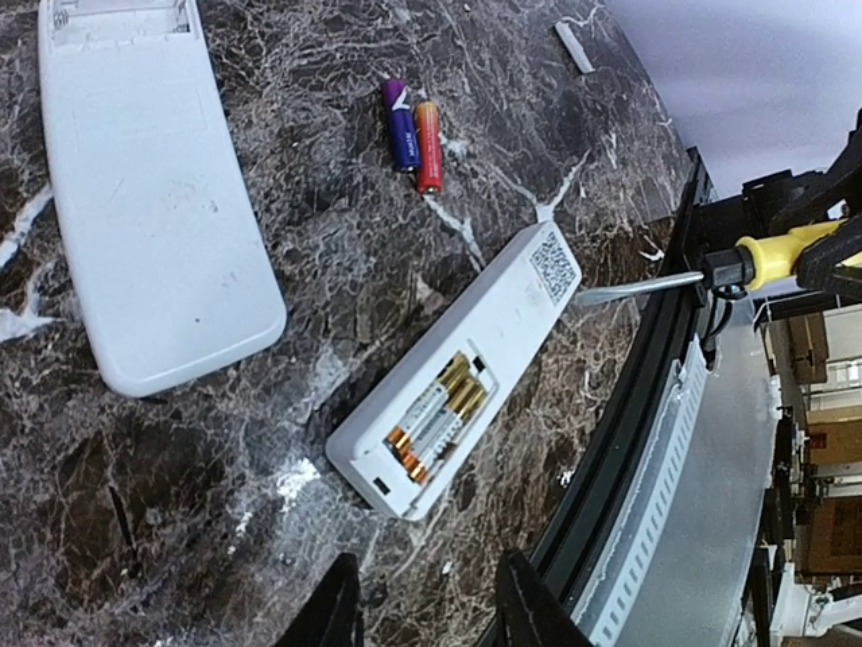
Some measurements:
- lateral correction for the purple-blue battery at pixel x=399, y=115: Left
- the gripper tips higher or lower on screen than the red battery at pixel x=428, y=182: Lower
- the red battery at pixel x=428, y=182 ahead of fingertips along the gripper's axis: 125 millimetres
